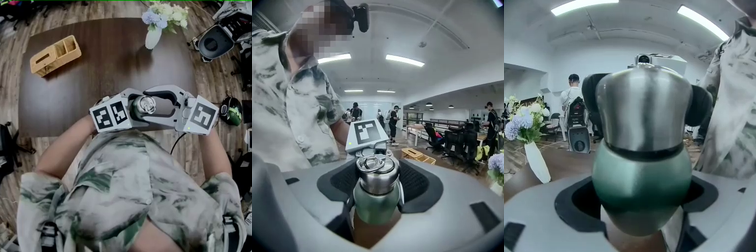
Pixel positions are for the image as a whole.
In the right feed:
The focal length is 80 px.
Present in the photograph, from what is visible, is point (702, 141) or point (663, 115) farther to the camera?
point (702, 141)

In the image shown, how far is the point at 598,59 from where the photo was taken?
2032mm

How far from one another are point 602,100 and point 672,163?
80 millimetres

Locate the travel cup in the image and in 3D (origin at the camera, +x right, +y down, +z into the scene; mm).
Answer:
(642,171), at (9, 35, 58)

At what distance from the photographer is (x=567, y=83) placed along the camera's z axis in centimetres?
217.6

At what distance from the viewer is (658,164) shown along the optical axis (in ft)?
0.194

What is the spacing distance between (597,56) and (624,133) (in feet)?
9.813

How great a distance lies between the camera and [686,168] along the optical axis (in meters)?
0.065

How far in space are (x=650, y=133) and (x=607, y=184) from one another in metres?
0.061

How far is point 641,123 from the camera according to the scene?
6.1 cm

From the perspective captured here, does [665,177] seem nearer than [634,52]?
Yes

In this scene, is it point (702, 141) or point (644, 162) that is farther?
point (702, 141)

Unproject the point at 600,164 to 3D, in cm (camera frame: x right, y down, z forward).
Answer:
(-2.9, 3.7, 7.6)

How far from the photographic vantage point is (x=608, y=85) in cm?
6.2

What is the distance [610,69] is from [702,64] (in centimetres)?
334.6

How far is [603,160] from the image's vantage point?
7.5 cm

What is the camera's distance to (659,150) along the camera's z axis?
0.064 m

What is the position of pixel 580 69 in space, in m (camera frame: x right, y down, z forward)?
(-1.517, -1.696, 2.083)
